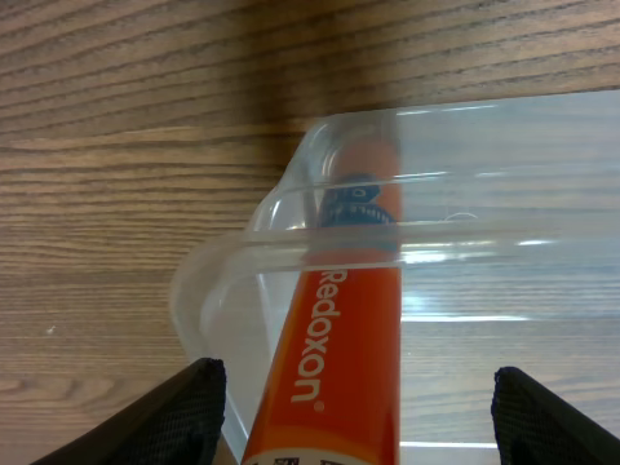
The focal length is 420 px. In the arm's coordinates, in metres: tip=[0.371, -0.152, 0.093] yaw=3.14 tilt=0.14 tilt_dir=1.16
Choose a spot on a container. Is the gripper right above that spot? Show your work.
Container: at (580, 234)
Going straight down, the gripper lands at: (369, 183)
Offset right in the image: about 0.094 m
Offset up in the image: about -0.022 m
Image right, in the arm's axes = (cos(yaw), sin(yaw)) = (cos(3.14), sin(3.14)) = (-1.000, 0.002)
Image up, in the arm's axes = (-sin(yaw), cos(yaw)) = (-0.002, -1.000)
Move = offset right * image right + offset up * image up = 0.094 * (-1.000, 0.002) + (-0.022) * (-0.002, -1.000) = (-0.094, 0.022) m
Target = tip + move = (0.371, -0.152) + (-0.094, 0.022) = (0.277, -0.130) m
Length of the move = sqrt((-0.094)^2 + 0.022^2) = 0.097 m
Lined up (within 0.02 m)? 0.097 >= 0.02, so no
